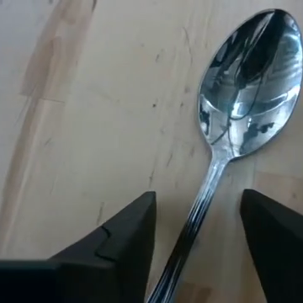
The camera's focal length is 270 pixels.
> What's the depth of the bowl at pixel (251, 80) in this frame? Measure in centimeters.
The bowl at pixel (251, 80) sits about 10.3 cm away.
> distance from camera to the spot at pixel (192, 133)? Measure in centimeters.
Close to 11.5 cm.
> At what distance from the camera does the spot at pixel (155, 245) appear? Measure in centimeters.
The camera is 10.6 cm from the spot at pixel (155, 245).
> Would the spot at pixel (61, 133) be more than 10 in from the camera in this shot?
No.
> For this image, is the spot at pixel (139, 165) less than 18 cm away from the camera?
Yes.
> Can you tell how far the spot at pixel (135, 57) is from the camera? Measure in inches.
The spot at pixel (135, 57) sits about 5.0 in away.
